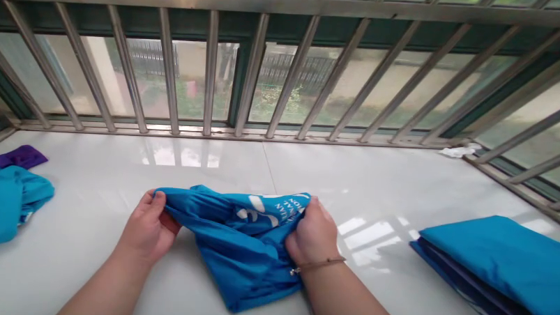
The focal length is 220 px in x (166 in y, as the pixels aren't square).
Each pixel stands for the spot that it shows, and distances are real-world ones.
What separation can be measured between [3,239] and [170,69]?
1.813 feet

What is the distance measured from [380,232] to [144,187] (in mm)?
1109

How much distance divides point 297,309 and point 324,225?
0.171 meters

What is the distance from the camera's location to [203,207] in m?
0.344

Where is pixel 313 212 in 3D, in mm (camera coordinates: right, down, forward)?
(50, 121, 399)

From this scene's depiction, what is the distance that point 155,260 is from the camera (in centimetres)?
28.9

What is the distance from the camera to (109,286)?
23.0cm

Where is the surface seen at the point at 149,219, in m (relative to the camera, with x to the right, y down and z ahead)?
(-0.198, 0.129, 0.294)

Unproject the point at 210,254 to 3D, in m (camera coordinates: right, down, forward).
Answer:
(-0.110, 0.208, 0.336)

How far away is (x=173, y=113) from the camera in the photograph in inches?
21.98

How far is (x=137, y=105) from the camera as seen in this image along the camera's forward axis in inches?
20.16

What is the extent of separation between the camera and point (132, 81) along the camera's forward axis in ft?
1.526

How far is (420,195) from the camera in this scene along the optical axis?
3.240 feet

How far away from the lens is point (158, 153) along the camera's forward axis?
693 mm

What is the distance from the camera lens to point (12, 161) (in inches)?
13.99
